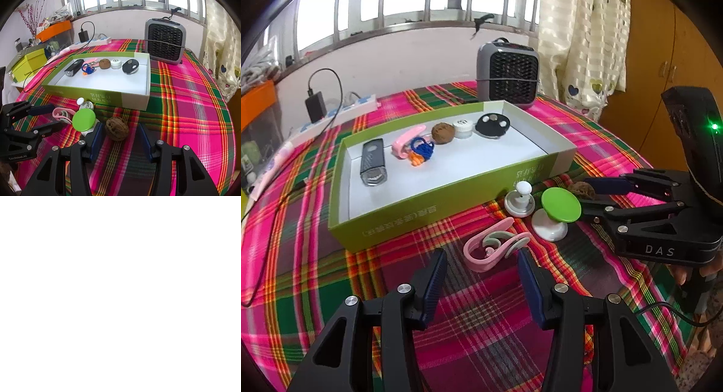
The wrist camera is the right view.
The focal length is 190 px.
The green-sided box at [434, 207] has a depth from the camera of one hundred thirty-one millimetres.
Of the grey fan heater at [508, 74] and the black torch at [372, 163], the camera is closer to the black torch.
Relative to the camera, the walnut at [442, 133] sits at a depth of two hundred four millimetres.
The range from the camera to the small white jar at [463, 127] is two hundred seventeen millimetres.
